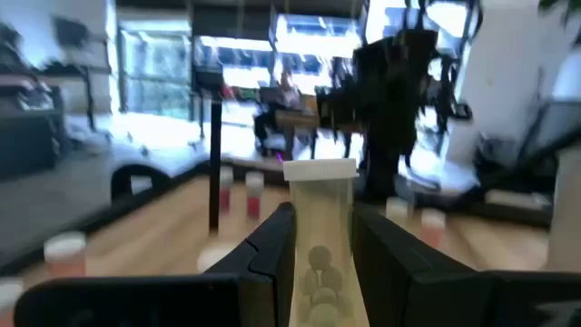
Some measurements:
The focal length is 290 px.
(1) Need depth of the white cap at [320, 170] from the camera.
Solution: Around 0.3 ft
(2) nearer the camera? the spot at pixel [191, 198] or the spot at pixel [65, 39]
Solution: The spot at pixel [191, 198]
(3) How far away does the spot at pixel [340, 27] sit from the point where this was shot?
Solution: Around 11.5 ft
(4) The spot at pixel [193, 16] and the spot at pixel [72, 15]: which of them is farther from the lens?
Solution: The spot at pixel [193, 16]
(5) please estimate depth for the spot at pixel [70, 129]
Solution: Around 9.3 ft
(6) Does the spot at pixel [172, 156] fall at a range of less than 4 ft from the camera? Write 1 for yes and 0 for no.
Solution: 0
